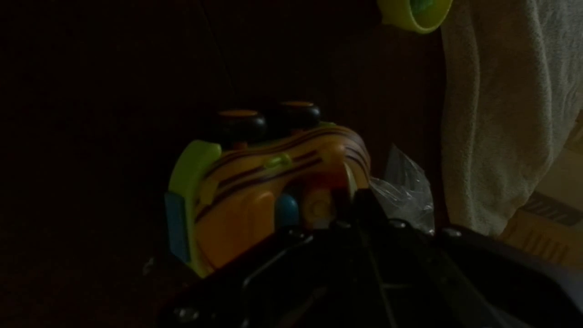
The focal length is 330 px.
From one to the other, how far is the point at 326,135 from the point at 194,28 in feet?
0.280

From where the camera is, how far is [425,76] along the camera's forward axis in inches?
12.30

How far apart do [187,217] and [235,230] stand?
24 millimetres

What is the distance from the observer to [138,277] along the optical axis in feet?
0.625

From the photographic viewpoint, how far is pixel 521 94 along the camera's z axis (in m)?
0.432

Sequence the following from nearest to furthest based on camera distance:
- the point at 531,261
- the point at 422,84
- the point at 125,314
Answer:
the point at 531,261
the point at 125,314
the point at 422,84

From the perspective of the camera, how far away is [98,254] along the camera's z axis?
0.172 meters

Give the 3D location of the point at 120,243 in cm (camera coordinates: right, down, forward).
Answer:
(-9.2, 4.1, 17.7)

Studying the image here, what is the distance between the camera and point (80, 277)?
169mm

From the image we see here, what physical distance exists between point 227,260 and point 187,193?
1.35 inches

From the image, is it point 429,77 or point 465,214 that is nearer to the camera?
point 429,77

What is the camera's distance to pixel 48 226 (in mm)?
153

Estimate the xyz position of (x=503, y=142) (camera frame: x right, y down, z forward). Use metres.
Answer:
(0.303, -0.034, 0.483)

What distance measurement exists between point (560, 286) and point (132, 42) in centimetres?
18.2

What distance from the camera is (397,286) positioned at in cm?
9.8

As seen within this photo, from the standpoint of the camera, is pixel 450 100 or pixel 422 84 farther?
pixel 450 100

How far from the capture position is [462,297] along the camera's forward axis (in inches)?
3.16

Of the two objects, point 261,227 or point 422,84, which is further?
point 422,84

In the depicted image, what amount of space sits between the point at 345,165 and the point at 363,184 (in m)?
0.017

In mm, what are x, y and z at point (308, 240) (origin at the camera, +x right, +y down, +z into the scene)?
(5, 26, 117)

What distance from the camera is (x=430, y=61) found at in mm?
310

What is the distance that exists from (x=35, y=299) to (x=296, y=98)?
0.177m

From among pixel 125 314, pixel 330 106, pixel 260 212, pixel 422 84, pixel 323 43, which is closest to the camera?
pixel 260 212
